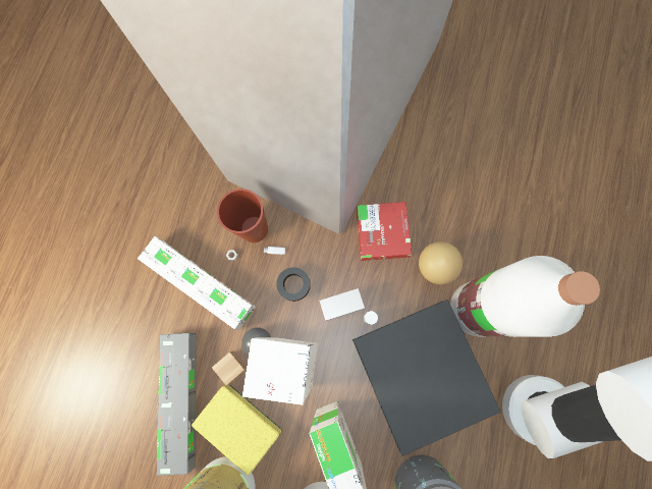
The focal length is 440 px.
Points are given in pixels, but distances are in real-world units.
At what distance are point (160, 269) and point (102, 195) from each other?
0.189m

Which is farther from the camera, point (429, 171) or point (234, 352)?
point (429, 171)

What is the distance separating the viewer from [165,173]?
770 mm

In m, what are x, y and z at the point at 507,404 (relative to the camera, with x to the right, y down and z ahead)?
(0.269, 0.237, 0.655)

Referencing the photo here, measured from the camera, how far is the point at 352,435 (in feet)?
2.217

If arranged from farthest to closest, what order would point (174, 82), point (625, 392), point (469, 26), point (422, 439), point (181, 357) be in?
point (469, 26), point (181, 357), point (422, 439), point (174, 82), point (625, 392)

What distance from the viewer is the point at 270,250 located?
73.1cm

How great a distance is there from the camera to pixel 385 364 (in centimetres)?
64.8

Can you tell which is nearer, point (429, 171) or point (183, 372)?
point (183, 372)

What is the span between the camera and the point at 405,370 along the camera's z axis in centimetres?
64.6

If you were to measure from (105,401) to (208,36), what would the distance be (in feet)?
1.980

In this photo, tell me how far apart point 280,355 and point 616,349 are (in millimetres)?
539

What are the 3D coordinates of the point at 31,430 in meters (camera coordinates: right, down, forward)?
(-0.459, 0.289, 0.689)

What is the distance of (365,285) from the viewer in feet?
2.368

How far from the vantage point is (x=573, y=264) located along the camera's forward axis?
720 mm

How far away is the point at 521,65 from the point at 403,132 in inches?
9.79

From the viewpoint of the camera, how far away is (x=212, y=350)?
707 mm
